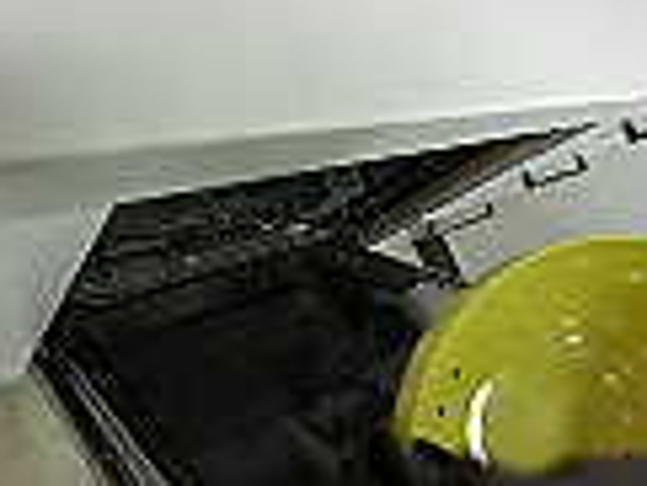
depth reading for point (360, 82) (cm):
18
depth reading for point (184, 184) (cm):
16
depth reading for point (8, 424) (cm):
81
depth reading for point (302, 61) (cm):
17
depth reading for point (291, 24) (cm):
17
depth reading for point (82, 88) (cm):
12
